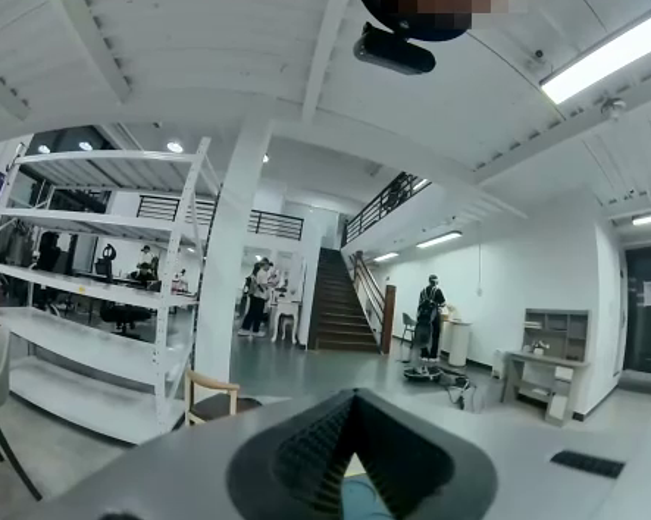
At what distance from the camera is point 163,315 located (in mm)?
1047

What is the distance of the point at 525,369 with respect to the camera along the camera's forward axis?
6.693ft

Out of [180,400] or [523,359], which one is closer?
[180,400]

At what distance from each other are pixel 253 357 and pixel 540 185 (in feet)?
13.841

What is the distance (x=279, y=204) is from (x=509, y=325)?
5.721 metres

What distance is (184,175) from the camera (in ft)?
4.536

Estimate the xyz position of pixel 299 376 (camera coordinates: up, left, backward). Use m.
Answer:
(-1.207, 0.295, -2.110)

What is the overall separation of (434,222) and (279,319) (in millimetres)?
3317

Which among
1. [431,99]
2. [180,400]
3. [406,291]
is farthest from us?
[406,291]

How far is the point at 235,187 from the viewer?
1.709m

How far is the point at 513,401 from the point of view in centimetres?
186.4

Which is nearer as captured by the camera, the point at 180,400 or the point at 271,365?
the point at 180,400

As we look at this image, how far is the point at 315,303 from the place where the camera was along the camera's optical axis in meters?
3.567

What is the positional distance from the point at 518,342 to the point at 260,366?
136.70 inches

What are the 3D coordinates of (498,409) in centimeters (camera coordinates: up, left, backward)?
(-171.0, -199.6, -176.0)

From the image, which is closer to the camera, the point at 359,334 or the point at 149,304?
the point at 149,304

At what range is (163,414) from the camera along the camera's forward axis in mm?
948

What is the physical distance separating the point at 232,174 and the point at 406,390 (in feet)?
8.377

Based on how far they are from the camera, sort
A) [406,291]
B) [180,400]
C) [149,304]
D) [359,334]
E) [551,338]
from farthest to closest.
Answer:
[406,291]
[359,334]
[551,338]
[180,400]
[149,304]

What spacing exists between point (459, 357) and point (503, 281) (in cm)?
142.9

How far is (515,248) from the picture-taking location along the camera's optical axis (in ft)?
8.794

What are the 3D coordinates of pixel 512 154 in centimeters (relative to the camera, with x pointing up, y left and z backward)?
(115.6, -187.9, -174.7)

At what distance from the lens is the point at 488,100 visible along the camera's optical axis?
1.363m
